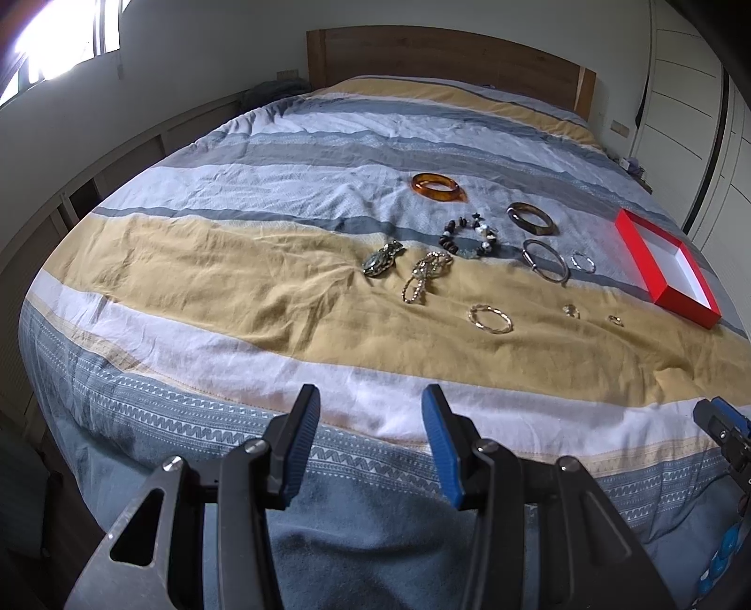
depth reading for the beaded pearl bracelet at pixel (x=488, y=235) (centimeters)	31
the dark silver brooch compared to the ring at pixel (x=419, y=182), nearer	dark silver brooch
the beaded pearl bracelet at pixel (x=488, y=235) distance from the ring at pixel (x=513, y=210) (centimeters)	10
